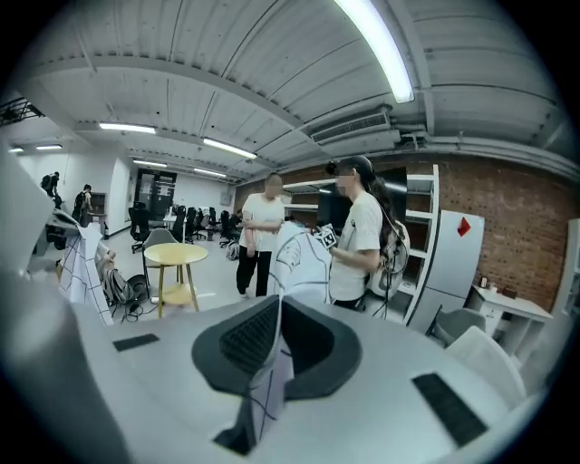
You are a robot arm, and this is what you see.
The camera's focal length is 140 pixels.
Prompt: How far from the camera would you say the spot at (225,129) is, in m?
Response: 2.281

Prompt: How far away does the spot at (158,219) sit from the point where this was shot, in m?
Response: 4.243

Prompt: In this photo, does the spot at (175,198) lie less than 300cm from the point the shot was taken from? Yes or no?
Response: no

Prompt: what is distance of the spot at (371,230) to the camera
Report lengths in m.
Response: 0.570

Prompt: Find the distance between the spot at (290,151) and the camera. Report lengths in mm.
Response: 3014

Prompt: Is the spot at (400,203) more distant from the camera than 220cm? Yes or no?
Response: no

